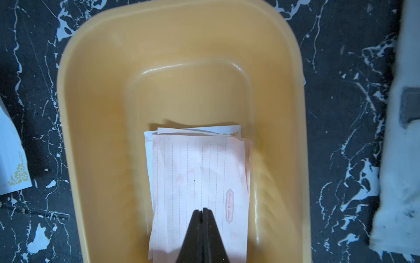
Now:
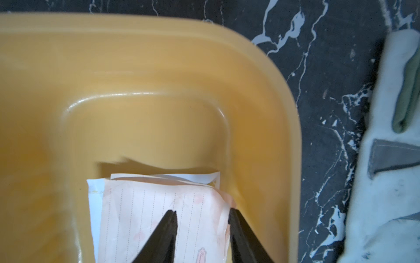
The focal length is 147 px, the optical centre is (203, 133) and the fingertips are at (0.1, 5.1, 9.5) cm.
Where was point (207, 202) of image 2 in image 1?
[229, 150]
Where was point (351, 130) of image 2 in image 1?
[376, 81]
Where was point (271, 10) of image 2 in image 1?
out of view
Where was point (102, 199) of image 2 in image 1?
[152, 149]
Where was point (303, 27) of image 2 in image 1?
out of view
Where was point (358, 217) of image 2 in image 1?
[393, 168]
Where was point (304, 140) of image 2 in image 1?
[324, 95]
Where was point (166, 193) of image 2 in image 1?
[195, 143]
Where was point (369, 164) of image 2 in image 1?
[401, 112]
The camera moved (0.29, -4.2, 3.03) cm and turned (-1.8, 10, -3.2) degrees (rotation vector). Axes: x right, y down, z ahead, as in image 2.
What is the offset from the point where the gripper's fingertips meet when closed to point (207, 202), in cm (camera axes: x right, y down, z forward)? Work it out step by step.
In image 1: (229, 150)
Lens distortion: small
Corrected for the turn = (229, 150) rotated by (1.8, -10, 3.2) degrees = (202, 146)
Parallax in y = 146 − 202 = -56 px
Pixels from centre = 146 − 133 = 13 px
Depth = (focal length × move down − pixels from centre × move ahead) / parallax = (147 × (-4.2) − 13 × 3.03) / (-56) = (-617.4 − 39.39) / (-56) = -656.79 / (-56) = 11.7 cm
Right of the camera ≈ 0.3 cm
Down from the camera ≈ 5.2 cm
Offset = (right, down, depth) − fingertips = (0.3, 5.2, 11.7) − (0.1, 5.1, 9.5) = (0.2, 0.1, 2.2) cm
Is that point where the fingertips would close? no
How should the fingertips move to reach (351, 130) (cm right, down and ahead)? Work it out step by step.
In image 1: (376, 81)
Lens distortion: small, but non-square pixels can throw off triangulation
Estimated depth ≈ 14.5 cm
Right of the camera = (x − centre x) × depth / focal length = (351 − 203) × 14.5 / 147 = 14.6 cm
Down from the camera = (y − centre y) × depth / focal length = (130 − 133) × 14.5 / 147 = -0.3 cm
Offset = (right, down, depth) − fingertips = (14.6, -0.3, 14.5) − (0.1, 5.1, 9.5) = (14.5, -5.4, 5.0) cm
Is that point where the fingertips would close? no
